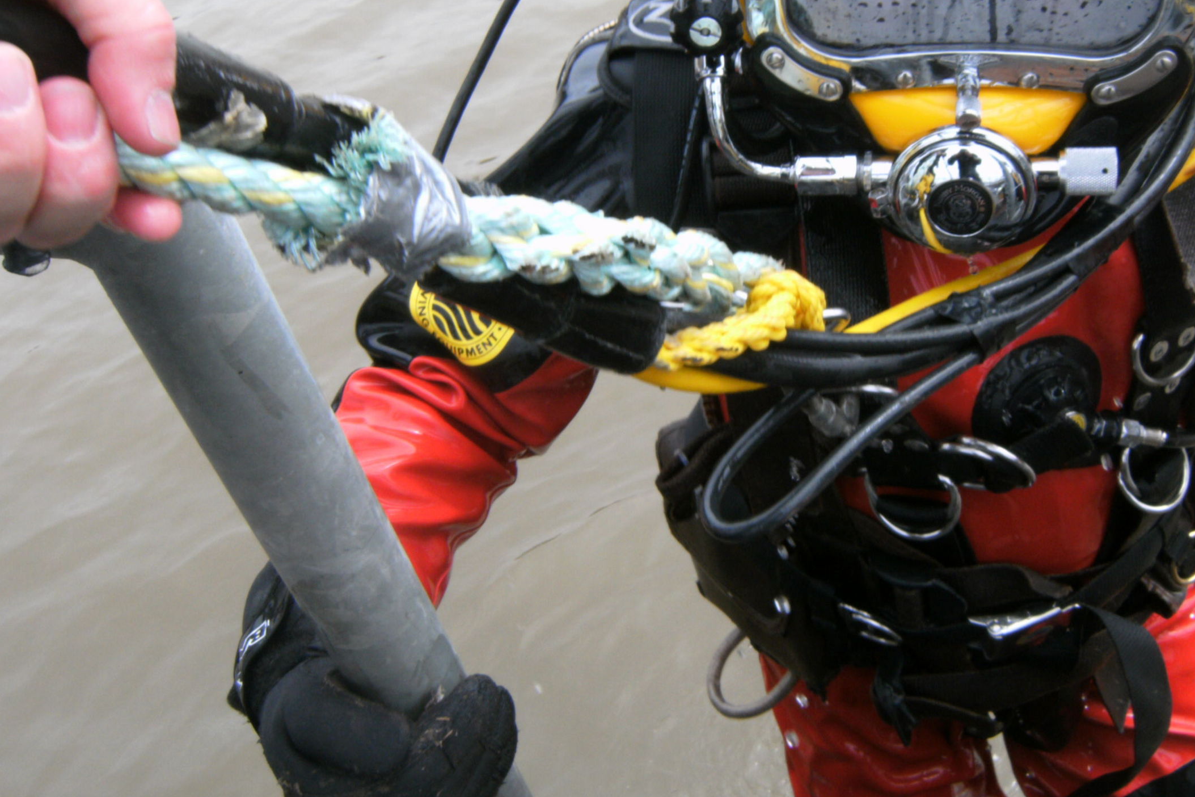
Query: What distance separates the diver's glove located at (x=363, y=737) from the camera?
[1] 14.5 centimetres
[2] 133.8 centimetres
[3] 63.8 centimetres
[4] 30.4 centimetres
Result: 3
Query: width of the red drysuit sleeve located at (x=450, y=446)?
[1] 14.2 centimetres
[2] 7.1 centimetres
[3] 28.3 centimetres
[4] 56.6 centimetres
Result: 1
